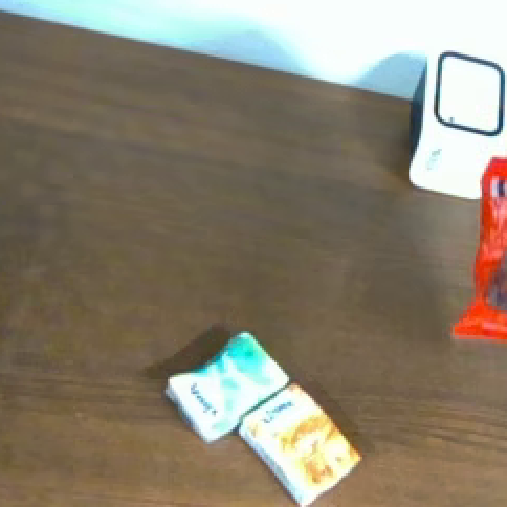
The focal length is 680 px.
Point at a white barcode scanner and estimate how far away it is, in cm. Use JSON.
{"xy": [459, 120], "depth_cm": 65.4}
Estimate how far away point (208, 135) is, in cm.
65.2
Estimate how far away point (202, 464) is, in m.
0.487
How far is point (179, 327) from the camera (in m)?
0.538
